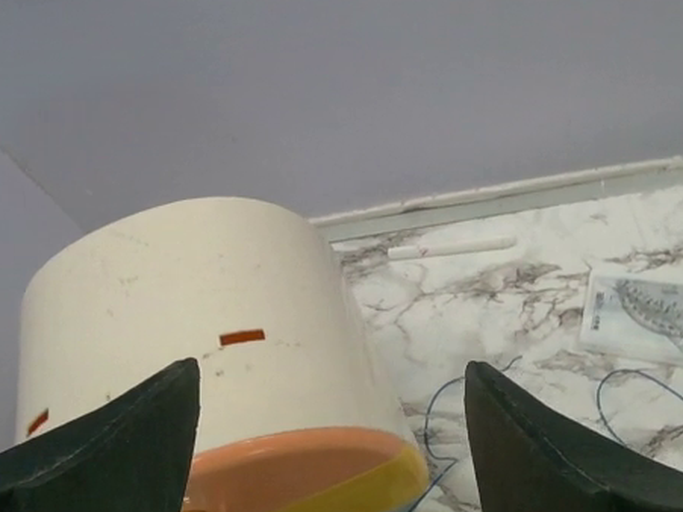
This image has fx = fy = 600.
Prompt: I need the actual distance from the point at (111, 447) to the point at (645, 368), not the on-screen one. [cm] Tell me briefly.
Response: Best guess: 47.4 cm.

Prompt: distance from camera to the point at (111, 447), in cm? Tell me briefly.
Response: Estimated at 9.3 cm.

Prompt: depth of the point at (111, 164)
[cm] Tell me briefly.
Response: 59.2 cm or so.

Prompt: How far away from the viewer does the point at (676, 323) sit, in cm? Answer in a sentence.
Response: The depth is 47.9 cm.

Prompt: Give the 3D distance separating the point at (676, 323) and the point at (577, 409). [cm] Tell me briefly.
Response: 11.2 cm

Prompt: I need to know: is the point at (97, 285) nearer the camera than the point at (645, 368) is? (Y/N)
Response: Y

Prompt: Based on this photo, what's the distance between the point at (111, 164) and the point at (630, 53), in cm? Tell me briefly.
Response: Estimated: 47.9 cm.

